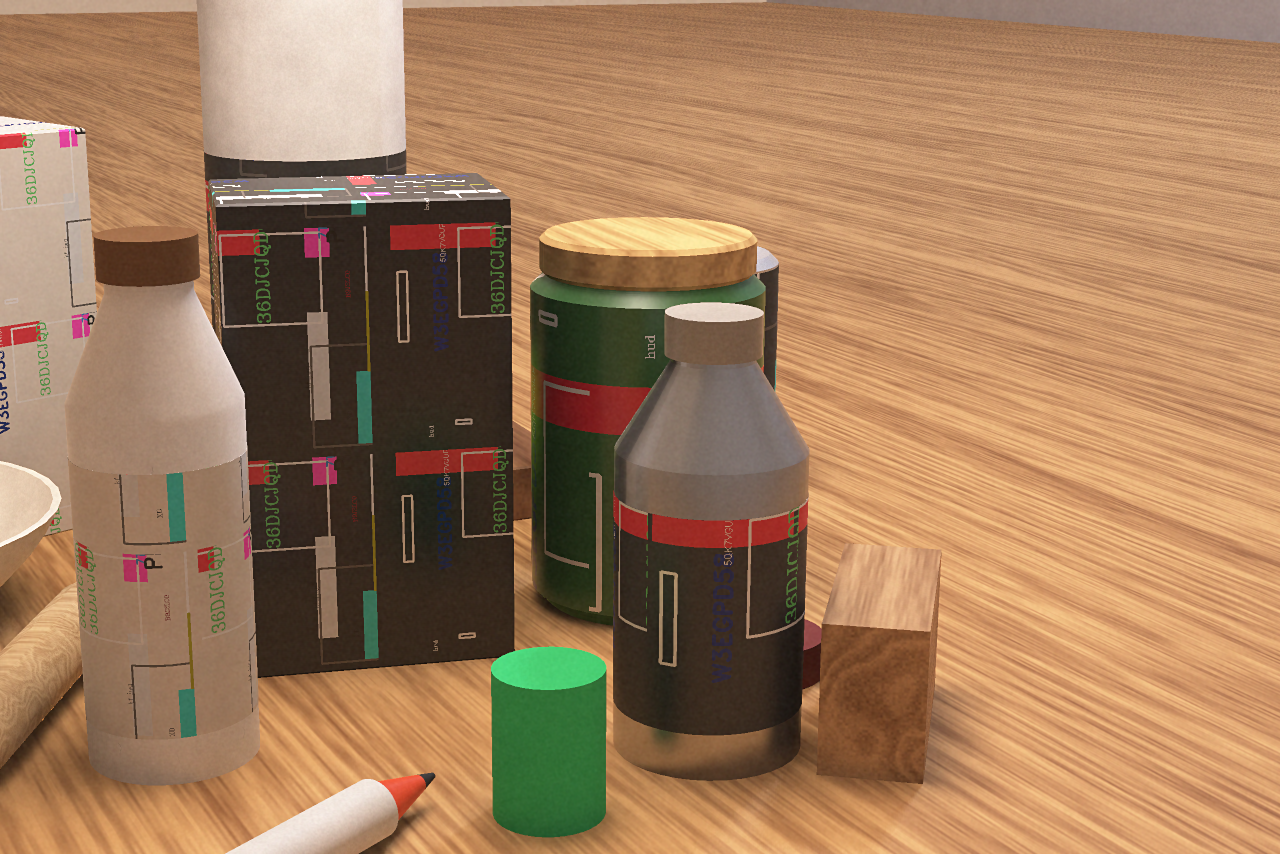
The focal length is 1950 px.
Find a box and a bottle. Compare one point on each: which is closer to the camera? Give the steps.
Box: at (372, 414), depth ≈ 65.9 cm
Bottle: at (161, 523), depth ≈ 56.9 cm
Comparison: 56.9 < 65.9
Closer to the camera: bottle
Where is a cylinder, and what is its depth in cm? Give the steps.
Position in the image: (548, 741)
Edges: (548, 647), (548, 836)
Size in pixels = 836 − 647 = 189 px
Real size ≈ 5.5 cm
Depth = focal length × real size / size in pixels = 1950 × 5.5 / 189 = 56.7 cm
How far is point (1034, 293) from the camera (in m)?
1.373
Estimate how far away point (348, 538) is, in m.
0.668
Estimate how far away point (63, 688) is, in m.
0.635
